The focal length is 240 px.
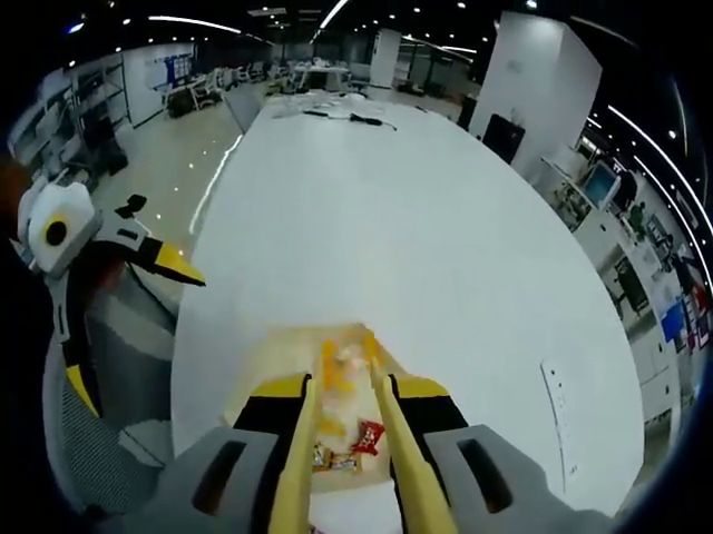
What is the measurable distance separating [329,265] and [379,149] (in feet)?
1.664

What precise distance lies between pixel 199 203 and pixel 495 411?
2.742 metres

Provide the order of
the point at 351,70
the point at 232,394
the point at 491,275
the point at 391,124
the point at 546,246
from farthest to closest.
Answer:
the point at 351,70 → the point at 391,124 → the point at 546,246 → the point at 491,275 → the point at 232,394

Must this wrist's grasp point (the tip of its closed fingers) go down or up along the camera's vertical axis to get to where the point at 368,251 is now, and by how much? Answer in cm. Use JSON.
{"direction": "up", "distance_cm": 8.9}

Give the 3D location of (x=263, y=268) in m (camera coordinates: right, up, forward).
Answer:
(-0.137, 0.005, 0.346)

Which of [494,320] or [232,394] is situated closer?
[232,394]

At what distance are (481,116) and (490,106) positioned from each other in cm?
21.2

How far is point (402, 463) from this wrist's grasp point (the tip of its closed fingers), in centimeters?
7.9

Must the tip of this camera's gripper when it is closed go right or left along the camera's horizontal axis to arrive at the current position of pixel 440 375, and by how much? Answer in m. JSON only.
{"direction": "right", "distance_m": 0.106}

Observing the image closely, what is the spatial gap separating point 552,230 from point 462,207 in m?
0.408

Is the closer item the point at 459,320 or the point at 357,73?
the point at 459,320

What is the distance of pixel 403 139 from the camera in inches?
30.90

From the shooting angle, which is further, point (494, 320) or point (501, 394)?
point (494, 320)

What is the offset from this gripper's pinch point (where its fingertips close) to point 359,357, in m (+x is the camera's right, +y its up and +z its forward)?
(-0.003, -0.046, 0.138)

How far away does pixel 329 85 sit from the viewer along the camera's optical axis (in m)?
4.002

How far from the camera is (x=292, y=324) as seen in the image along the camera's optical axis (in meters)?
0.298

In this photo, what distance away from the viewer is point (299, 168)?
0.540 metres

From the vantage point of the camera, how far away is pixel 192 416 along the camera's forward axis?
0.648 ft

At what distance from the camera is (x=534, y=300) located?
381mm

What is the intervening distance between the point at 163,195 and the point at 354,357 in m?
3.123

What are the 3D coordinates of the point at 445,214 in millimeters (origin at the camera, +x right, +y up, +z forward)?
(213, 133, 502)

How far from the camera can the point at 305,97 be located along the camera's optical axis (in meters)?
1.046

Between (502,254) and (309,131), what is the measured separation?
28.50 inches

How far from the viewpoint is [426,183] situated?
579 millimetres

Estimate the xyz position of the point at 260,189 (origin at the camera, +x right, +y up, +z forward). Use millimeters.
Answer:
(-203, 181, 469)

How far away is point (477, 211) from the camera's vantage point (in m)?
0.538

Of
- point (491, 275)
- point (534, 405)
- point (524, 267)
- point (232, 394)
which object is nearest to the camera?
point (232, 394)
